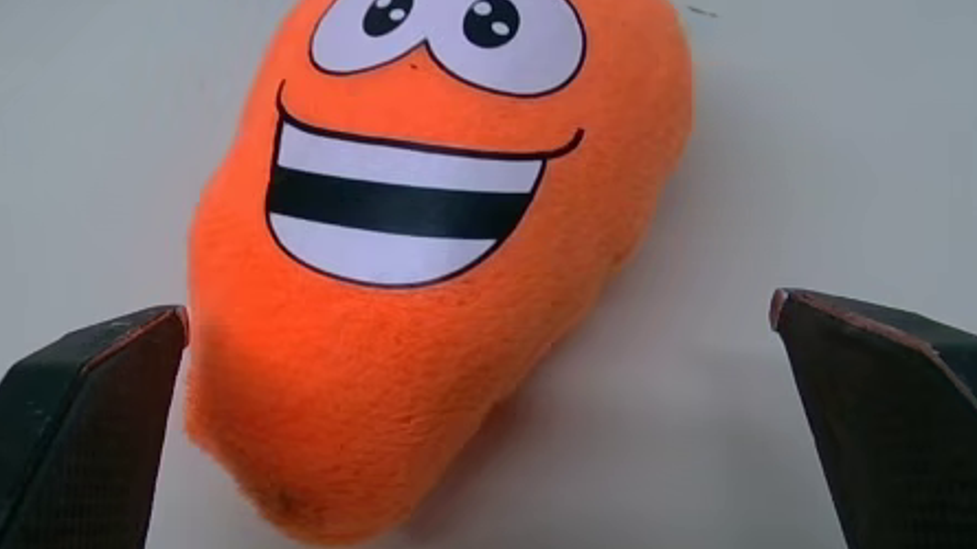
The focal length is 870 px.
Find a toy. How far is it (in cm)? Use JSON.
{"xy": [462, 137], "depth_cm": 10.7}
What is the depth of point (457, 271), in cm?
10.1
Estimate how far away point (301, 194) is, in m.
0.11
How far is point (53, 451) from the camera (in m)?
0.07
